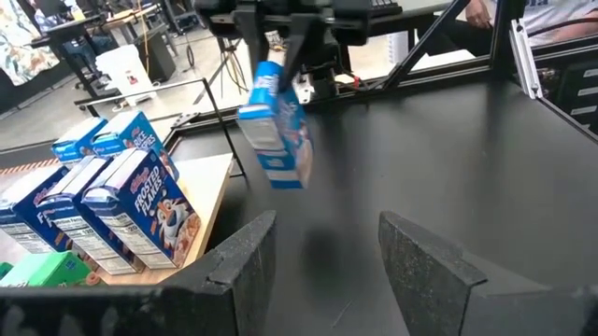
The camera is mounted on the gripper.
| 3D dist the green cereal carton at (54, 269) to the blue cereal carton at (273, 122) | 19.4 centimeters |
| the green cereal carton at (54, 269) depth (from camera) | 20.7 centimeters |
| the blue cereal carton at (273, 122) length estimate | 12.1 centimeters |
